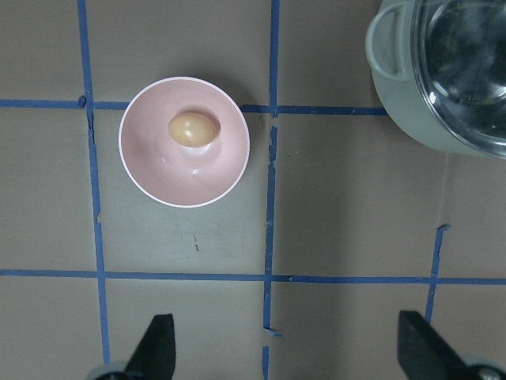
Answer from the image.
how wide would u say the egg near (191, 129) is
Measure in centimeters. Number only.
4.2
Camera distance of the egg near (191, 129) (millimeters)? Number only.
448
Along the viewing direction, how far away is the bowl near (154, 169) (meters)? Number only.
0.467
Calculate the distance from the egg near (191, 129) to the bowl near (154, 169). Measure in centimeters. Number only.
7.3
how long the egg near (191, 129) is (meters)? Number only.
0.061
